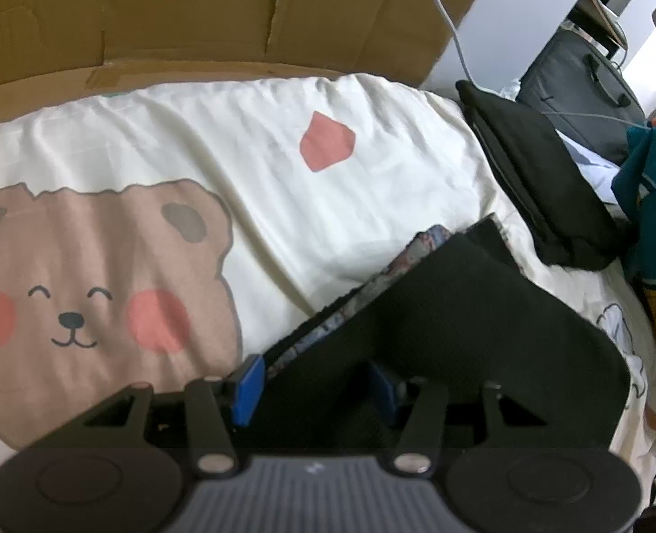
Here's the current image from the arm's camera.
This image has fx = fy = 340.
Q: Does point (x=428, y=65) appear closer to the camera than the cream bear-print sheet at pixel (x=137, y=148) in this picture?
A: No
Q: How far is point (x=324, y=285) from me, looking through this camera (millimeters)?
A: About 209 millimeters.
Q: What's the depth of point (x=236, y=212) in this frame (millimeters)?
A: Around 215 millimeters.
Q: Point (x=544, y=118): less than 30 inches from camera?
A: Yes
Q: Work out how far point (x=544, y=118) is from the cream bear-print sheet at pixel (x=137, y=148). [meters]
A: ~0.608 meters
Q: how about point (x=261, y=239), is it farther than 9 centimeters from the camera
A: Yes
